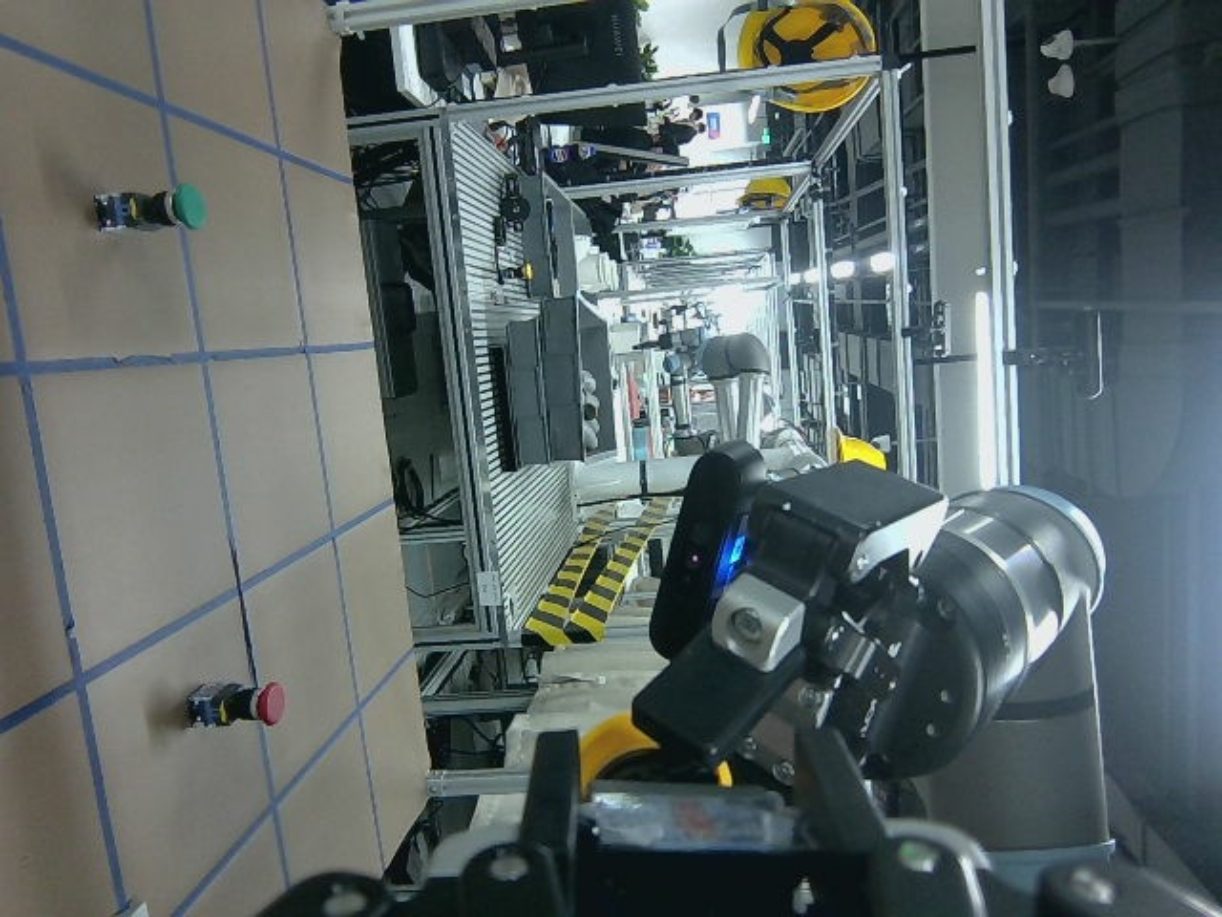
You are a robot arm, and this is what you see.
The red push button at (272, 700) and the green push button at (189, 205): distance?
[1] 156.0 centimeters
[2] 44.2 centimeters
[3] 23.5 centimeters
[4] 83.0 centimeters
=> 2
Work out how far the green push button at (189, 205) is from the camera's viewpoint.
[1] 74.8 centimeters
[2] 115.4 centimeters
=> 1
